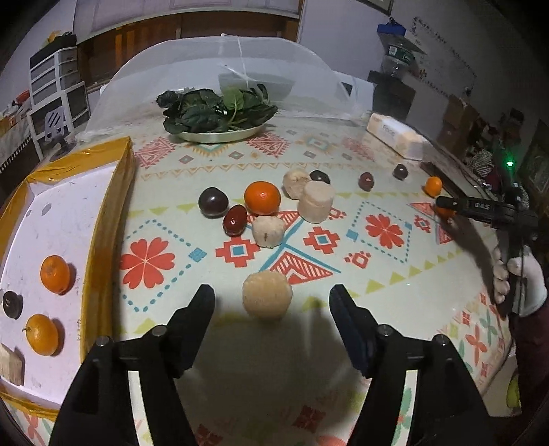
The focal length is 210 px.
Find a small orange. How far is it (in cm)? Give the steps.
Pixel: (261, 196)
Edges: (244, 198), (280, 198)
Span in the image = 280 − 244 = 36 px
Physical span ≈ 3.4 cm
Depth = focal length × physical span ÷ span in the image = 210 × 3.4 ÷ 36 = 19.8 cm
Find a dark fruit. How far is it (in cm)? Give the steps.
Pixel: (212, 200)
Edges: (202, 213), (223, 193)
Span in the image = √((223 − 202)² + (213 − 193)²) = 29 px
Physical span ≈ 2.7 cm
Depth = focal length × physical span ÷ span in the image = 210 × 2.7 ÷ 29 = 19.6 cm
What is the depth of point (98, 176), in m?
0.22
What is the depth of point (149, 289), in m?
0.14
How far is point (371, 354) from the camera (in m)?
0.06
